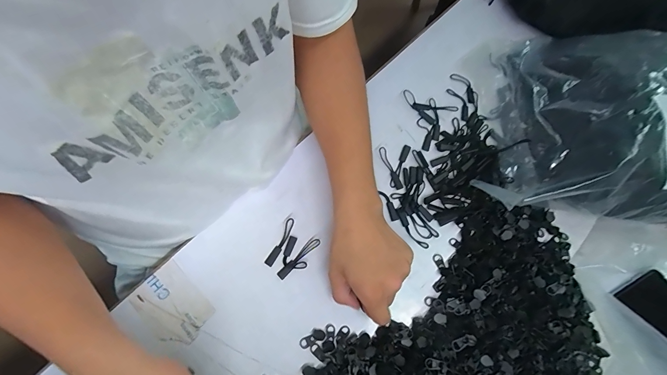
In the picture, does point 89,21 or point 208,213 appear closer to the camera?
point 89,21

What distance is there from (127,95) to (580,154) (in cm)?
43.6

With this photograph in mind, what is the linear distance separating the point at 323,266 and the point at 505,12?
47.9 centimetres

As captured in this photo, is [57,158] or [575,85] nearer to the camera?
[57,158]

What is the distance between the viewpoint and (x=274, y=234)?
37.4 centimetres

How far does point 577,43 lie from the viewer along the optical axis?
0.41 metres

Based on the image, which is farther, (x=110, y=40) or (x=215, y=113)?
(x=215, y=113)

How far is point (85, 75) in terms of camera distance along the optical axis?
0.18 m

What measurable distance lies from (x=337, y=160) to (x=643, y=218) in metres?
0.35

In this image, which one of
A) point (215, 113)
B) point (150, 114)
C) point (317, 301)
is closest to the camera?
point (150, 114)

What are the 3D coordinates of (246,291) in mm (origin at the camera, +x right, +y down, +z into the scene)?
(-99, 119, 356)

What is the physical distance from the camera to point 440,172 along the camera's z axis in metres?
0.41

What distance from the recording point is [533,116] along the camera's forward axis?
389 mm

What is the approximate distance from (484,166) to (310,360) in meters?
0.31

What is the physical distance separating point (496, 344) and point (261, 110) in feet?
1.10

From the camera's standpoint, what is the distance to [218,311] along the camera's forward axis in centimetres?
34.6

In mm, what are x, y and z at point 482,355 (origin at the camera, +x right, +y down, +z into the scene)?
(152, 173, 321)

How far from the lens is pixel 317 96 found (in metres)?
0.34

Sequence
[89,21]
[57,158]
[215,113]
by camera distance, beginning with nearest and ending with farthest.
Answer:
[89,21], [57,158], [215,113]

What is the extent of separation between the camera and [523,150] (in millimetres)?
388

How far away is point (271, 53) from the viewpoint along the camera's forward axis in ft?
0.84

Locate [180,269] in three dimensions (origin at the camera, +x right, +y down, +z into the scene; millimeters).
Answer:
(-176, 94, 359)

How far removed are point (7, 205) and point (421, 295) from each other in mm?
417
